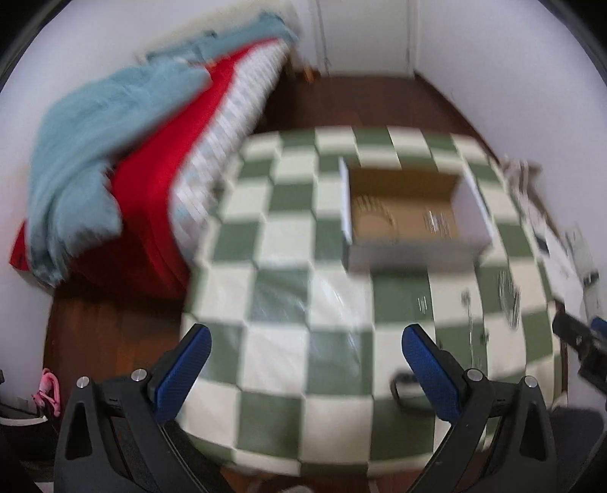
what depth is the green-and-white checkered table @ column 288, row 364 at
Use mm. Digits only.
243
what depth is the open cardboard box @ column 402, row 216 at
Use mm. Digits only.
317
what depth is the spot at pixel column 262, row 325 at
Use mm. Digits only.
269
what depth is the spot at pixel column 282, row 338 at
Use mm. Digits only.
259
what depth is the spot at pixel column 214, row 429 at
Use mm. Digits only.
207
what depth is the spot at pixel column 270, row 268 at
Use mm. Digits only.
305
